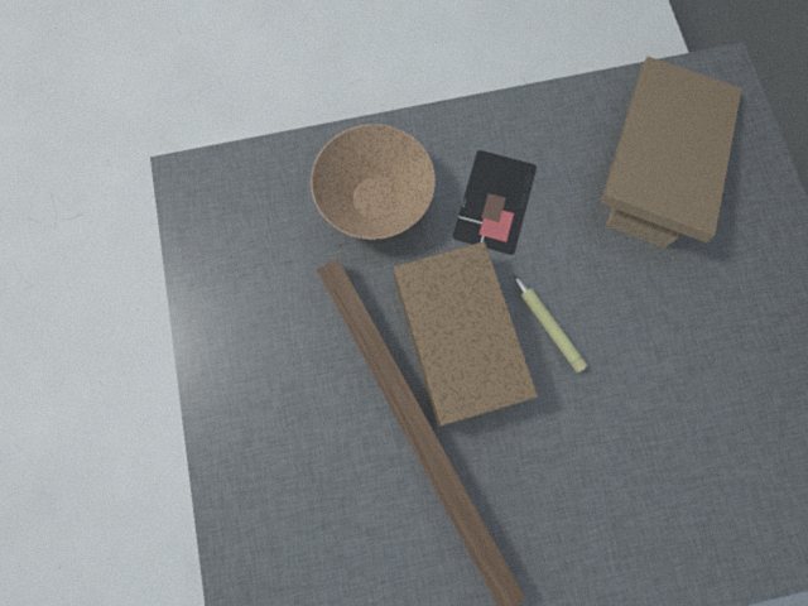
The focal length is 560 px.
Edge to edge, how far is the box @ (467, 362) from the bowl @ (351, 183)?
~2.5 centimeters
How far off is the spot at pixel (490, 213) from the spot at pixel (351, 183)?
~12.1 centimeters
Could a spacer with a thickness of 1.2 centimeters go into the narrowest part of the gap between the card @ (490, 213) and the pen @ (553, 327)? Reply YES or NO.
YES
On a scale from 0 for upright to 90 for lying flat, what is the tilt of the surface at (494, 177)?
~90°
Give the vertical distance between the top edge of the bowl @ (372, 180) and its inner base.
~3.5 centimeters
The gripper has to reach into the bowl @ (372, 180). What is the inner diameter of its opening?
~9.6 centimeters
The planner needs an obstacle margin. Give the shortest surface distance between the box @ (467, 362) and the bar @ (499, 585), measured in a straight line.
~0.6 centimeters
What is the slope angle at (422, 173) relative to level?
~52°
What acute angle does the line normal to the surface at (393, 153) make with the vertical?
~49°
